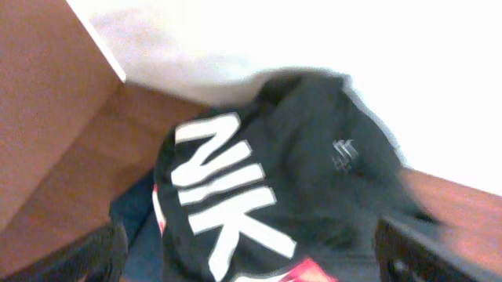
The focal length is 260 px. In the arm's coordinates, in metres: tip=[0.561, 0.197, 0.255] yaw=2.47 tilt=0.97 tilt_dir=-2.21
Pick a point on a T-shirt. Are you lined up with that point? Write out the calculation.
T-shirt: pixel (279, 186)
Spot straight below the gripper: (258, 260)
Offset right in the picture ≈ 0.020 m
Offset up in the picture ≈ 0.060 m
Picture right, in the arm's axes = (cos(yaw), sin(yaw)) = (cos(2.47), sin(2.47)) = (-0.783, 0.622)
Picture up, in the arm's axes = (-sin(yaw), cos(yaw)) = (-0.622, -0.783)
Move = offset right · picture right + offset up · picture up = 0.020 · (-0.783, 0.622) + 0.060 · (-0.622, -0.783) = (-0.053, -0.035) m
Goal = tip + move = (0.561, 0.197) + (-0.053, -0.035) = (0.508, 0.162) m
Length of the move = √((-0.053)² + (-0.035)²) = 0.064 m
Lined up (within 0.02 m)? 0.064 ≥ 0.02, so no
